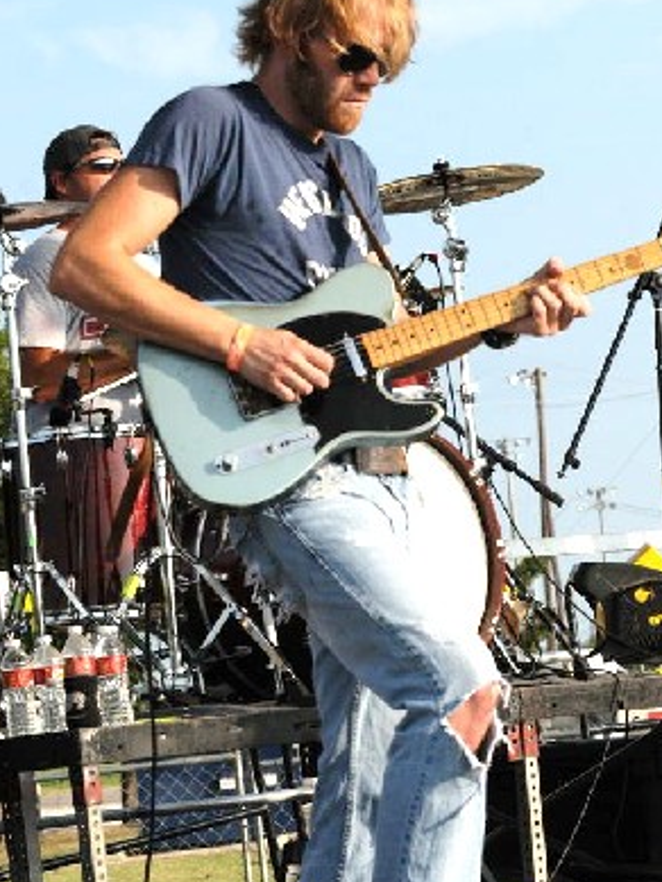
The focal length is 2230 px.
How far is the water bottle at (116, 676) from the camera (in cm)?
645.7
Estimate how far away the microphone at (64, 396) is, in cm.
839.5
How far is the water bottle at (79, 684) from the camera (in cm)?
581.2
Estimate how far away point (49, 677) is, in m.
6.797
